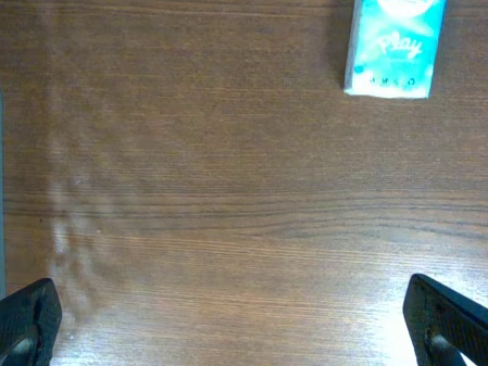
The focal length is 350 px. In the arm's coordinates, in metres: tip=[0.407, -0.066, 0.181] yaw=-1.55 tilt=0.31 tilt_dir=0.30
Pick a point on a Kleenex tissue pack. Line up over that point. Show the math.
Kleenex tissue pack: at (401, 1)
Where the gripper would land: (254, 175)
Offset right in the image ≈ 0.093 m
Offset up in the image ≈ 0.121 m
Image right, in the arm's axes = (cos(yaw), sin(yaw)) = (cos(-1.55), sin(-1.55)) = (0.021, -1.000)
Image up, in the arm's axes = (-sin(yaw), cos(yaw)) = (1.000, 0.021)
Move = offset right × image right + offset up × image up = 0.093 × (0.021, -1.000) + 0.121 × (1.000, 0.021) = (0.123, -0.090) m
New position = tip + move = (0.407, -0.066) + (0.123, -0.090) = (0.530, -0.156) m
Length of the move = √(0.123² + (-0.090)²) = 0.152 m
Lined up already (within 0.02 m)? 0.152 ≥ 0.02, so no
